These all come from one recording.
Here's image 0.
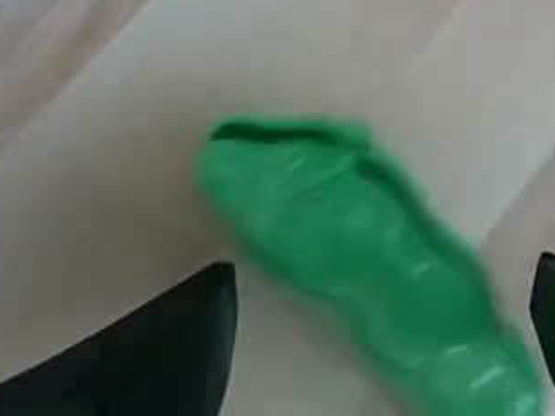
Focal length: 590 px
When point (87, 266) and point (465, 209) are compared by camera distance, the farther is point (465, 209).
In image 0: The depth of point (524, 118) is 0.13 metres.
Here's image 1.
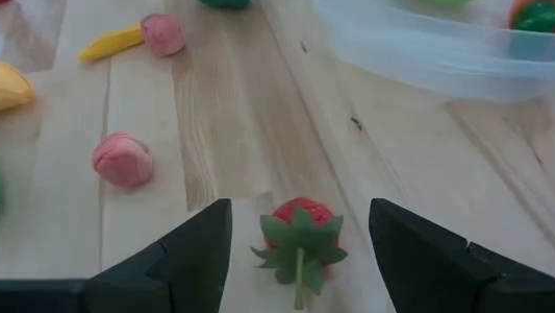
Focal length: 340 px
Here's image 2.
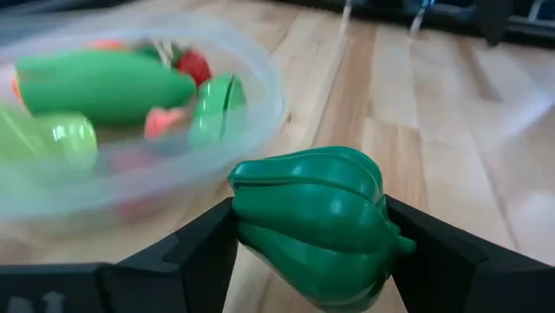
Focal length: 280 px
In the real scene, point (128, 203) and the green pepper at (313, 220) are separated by 0.10 metres, point to point.
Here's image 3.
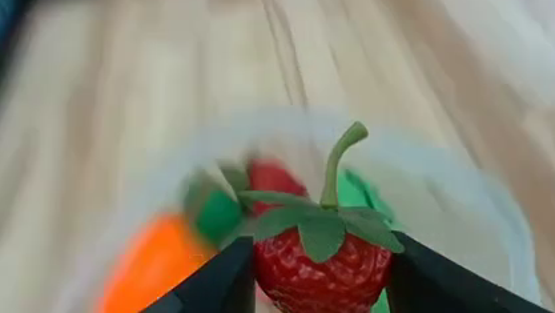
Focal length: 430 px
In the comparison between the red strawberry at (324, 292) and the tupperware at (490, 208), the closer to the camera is the red strawberry.
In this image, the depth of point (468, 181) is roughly 0.22 metres.
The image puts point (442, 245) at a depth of 0.20 metres.
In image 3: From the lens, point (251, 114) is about 0.28 metres away.
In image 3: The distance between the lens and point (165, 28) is 0.38 metres.
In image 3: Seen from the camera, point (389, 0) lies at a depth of 0.33 metres.
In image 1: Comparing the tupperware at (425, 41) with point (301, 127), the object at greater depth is point (301, 127).
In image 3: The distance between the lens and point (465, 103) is 0.25 metres.
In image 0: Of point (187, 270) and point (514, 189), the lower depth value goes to point (187, 270).
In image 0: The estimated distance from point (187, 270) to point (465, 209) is 0.06 metres.
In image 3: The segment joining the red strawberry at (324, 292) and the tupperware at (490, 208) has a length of 0.15 metres.
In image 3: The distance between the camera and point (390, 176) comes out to 0.23 metres.
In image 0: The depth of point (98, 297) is 0.11 metres.
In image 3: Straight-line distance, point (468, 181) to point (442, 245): 0.04 metres.
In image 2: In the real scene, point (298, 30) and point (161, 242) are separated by 0.37 metres, point to point.
